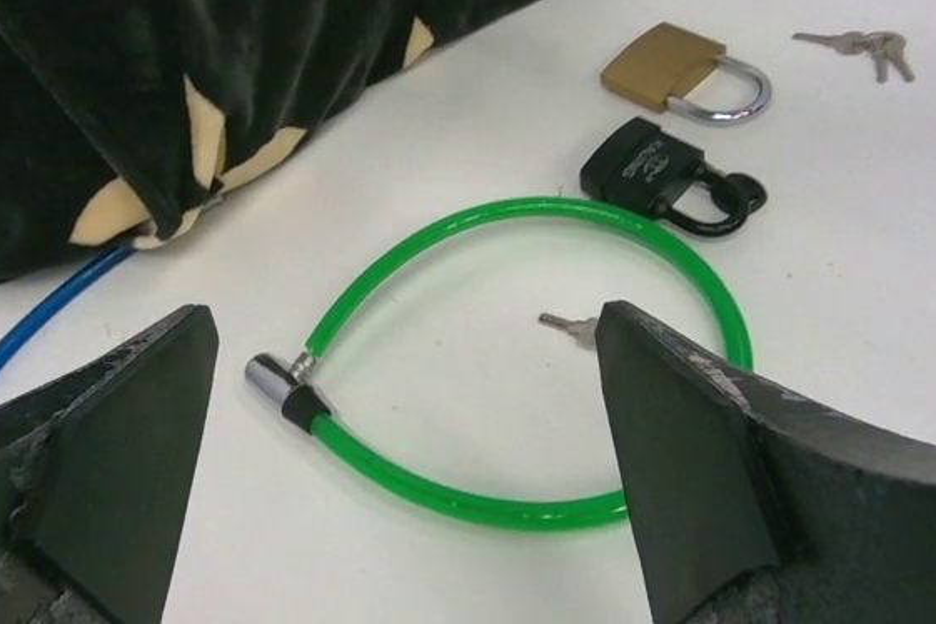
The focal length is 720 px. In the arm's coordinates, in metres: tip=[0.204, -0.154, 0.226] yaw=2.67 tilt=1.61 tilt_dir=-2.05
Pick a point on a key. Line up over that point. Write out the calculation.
Key: pixel (564, 327)
Spot straight below the gripper: (559, 595)
Offset right in the image ≈ 0.022 m
Offset up in the image ≈ 0.129 m
Image right, in the arm's axes = (cos(yaw), sin(yaw)) = (cos(2.67), sin(2.67)) = (-0.891, 0.454)
Image up, in the arm's axes = (-sin(yaw), cos(yaw)) = (-0.454, -0.891)
Move = offset right × image right + offset up × image up = 0.022 × (-0.891, 0.454) + 0.129 × (-0.454, -0.891) = (-0.078, -0.105) m
Target = tip + move = (0.204, -0.154) + (-0.078, -0.105) = (0.126, -0.259) m
Length of the move = √((-0.078)² + (-0.105)²) = 0.131 m
Already lined up (within 0.02 m)? 0.131 ≥ 0.02, so no
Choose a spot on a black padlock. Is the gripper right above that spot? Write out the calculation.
Black padlock: pixel (643, 169)
Spot straight below the gripper: (559, 595)
Offset right in the image ≈ 0.080 m
Offset up in the image ≈ 0.208 m
Image right, in the arm's axes = (cos(yaw), sin(yaw)) = (cos(2.67), sin(2.67)) = (-0.891, 0.454)
Image up, in the arm's axes = (-sin(yaw), cos(yaw)) = (-0.454, -0.891)
Move = offset right × image right + offset up × image up = 0.080 × (-0.891, 0.454) + 0.208 × (-0.454, -0.891) = (-0.166, -0.149) m
Target = tip + move = (0.204, -0.154) + (-0.166, -0.149) = (0.038, -0.303) m
Length of the move = √((-0.166)² + (-0.149)²) = 0.223 m
Lined up (within 0.02 m)? 0.223 ≥ 0.02, so no
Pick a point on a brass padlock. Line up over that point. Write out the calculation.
Brass padlock: pixel (668, 60)
Spot straight below the gripper: (559, 595)
Offset right in the image ≈ 0.118 m
Offset up in the image ≈ 0.310 m
Image right, in the arm's axes = (cos(yaw), sin(yaw)) = (cos(2.67), sin(2.67)) = (-0.891, 0.454)
Image up, in the arm's axes = (-sin(yaw), cos(yaw)) = (-0.454, -0.891)
Move = offset right × image right + offset up × image up = 0.118 × (-0.891, 0.454) + 0.310 × (-0.454, -0.891) = (-0.246, -0.223) m
Target = tip + move = (0.204, -0.154) + (-0.246, -0.223) = (-0.042, -0.377) m
Length of the move = √((-0.246)² + (-0.223)²) = 0.332 m
Already lined up (within 0.02 m)? 0.332 ≥ 0.02, so no
